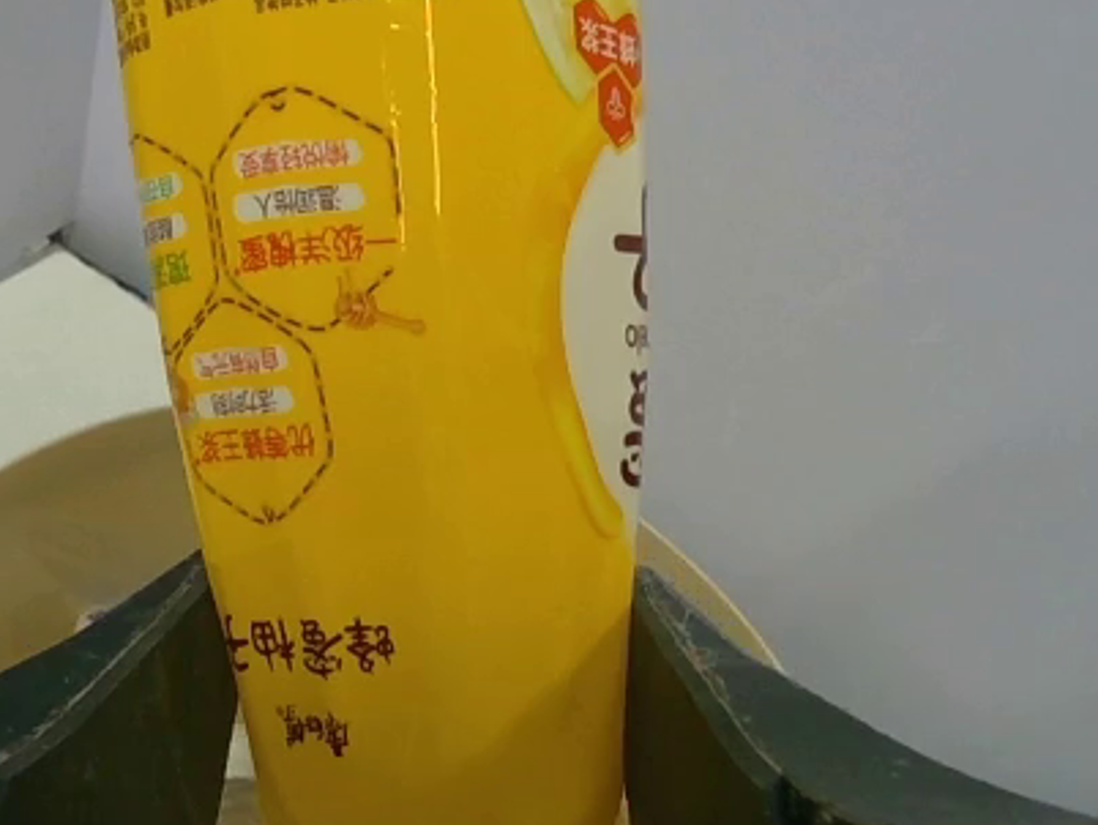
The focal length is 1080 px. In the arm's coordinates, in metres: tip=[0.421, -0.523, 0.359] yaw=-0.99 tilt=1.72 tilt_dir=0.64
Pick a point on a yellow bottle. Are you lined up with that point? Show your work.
Yellow bottle: at (378, 25)
Going straight down, the gripper lands at: (425, 586)
Offset right in the image ≈ -0.028 m
Offset up in the image ≈ -0.003 m
Image right, in the arm's axes = (cos(yaw), sin(yaw)) = (cos(-0.99), sin(-0.99)) = (0.549, -0.836)
Image up, in the arm's axes = (-sin(yaw), cos(yaw)) = (0.836, 0.549)
Move = offset right × image right + offset up × image up = -0.028 × (0.549, -0.836) + (-0.003) × (0.836, 0.549) = (-0.018, 0.022) m
New position = tip + move = (0.421, -0.523) + (-0.018, 0.022) = (0.403, -0.501) m
Distance to move = √((-0.018)² + 0.022²) = 0.028 m
Lined up (within 0.02 m)? 0.028 ≥ 0.02, so no
